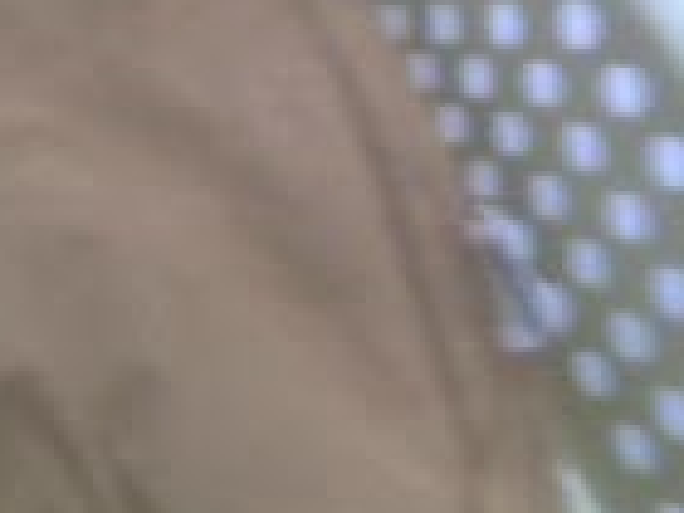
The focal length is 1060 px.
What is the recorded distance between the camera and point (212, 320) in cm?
18.6

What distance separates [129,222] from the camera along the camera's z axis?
199 millimetres

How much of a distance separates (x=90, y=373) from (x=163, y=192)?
0.149 ft

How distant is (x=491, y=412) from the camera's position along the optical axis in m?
0.190

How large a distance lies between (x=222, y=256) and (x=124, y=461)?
1.80 inches

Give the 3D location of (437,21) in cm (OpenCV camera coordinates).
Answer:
(1.9, -4.9, 22.5)

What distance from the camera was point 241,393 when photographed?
17.8 centimetres

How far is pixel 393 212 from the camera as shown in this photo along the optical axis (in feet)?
0.669

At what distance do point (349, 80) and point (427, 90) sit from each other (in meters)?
0.026

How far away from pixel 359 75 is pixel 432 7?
2.5 centimetres

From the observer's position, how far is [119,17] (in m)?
0.227

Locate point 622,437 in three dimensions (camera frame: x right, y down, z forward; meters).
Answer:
(0.049, 0.032, 0.200)

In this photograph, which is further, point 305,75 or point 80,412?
point 305,75

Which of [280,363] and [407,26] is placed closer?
[280,363]

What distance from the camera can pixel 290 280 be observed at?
0.197 metres

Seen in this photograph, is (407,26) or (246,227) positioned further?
(407,26)

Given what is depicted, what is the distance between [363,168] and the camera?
0.209m

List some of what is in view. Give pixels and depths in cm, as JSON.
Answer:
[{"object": "basket", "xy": [598, 163], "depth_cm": 19.0}, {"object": "brown cloth", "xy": [109, 334], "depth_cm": 18.0}]
